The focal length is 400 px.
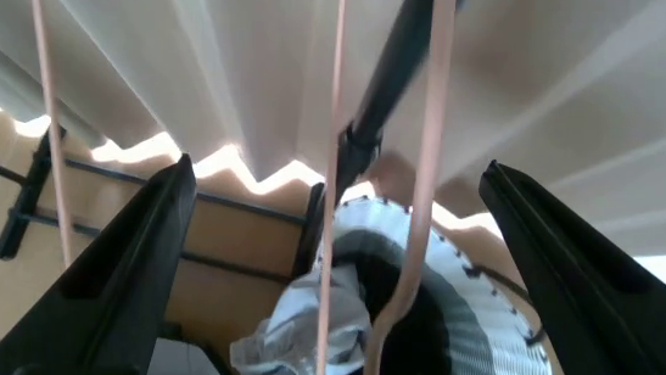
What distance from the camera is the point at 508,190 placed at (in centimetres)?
17.3

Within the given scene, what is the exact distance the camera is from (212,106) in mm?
736

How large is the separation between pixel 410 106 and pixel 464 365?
0.49 m

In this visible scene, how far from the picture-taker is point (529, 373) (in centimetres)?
61.6

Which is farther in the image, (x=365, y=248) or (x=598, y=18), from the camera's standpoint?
(x=365, y=248)

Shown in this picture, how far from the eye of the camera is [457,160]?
2.585ft

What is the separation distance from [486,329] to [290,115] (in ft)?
1.66

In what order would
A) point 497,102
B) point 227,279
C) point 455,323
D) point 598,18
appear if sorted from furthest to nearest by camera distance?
point 227,279 > point 455,323 > point 497,102 > point 598,18

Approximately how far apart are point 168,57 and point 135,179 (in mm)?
547

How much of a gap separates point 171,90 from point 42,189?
1.936ft

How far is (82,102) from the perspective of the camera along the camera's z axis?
0.77 m

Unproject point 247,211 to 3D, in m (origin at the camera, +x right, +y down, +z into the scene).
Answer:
(-0.222, 0.062, 1.018)

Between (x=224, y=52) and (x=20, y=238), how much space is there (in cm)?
81.2

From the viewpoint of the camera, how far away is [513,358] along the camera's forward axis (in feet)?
2.11

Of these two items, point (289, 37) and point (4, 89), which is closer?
point (289, 37)

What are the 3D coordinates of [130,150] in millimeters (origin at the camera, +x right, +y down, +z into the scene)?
(-527, -97, 1000)

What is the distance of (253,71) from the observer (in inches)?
22.67

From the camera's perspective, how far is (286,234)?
1.01 m

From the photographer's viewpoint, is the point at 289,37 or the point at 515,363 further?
the point at 515,363

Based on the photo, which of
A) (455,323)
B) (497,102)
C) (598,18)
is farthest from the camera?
(455,323)

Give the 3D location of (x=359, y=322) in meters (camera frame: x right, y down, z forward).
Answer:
(0.038, 0.196, 0.574)

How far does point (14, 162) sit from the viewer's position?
3.163 feet

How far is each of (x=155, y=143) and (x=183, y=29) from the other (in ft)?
1.90
